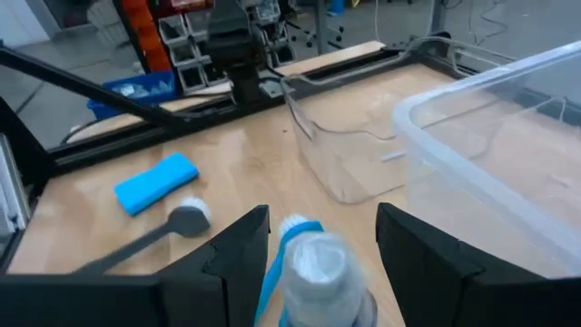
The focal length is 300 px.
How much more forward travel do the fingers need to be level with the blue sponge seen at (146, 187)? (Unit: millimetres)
264 millimetres

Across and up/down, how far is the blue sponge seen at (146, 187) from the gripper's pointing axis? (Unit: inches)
Left 8.2 inches, down 4.3 inches

